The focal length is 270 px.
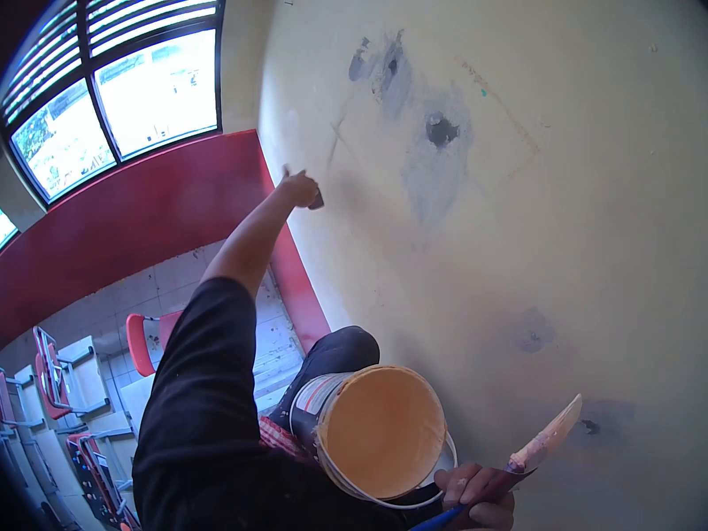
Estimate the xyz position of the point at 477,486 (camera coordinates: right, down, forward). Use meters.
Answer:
(0.100, 0.192, 0.158)

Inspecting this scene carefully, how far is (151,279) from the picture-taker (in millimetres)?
2072

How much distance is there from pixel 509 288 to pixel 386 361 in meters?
0.49

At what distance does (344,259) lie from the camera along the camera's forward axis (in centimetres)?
78.7

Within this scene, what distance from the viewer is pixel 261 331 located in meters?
2.33

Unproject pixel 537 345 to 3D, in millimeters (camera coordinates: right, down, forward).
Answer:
(234, 103, 281)

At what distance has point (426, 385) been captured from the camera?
0.33m

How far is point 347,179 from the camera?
0.63 m

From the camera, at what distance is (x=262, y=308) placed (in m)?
2.41

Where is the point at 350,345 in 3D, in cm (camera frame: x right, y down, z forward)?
(-0.8, 15.2, 50.4)

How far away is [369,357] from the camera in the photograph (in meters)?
0.54

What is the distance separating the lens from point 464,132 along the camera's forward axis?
0.30 meters

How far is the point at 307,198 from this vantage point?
22.22 inches
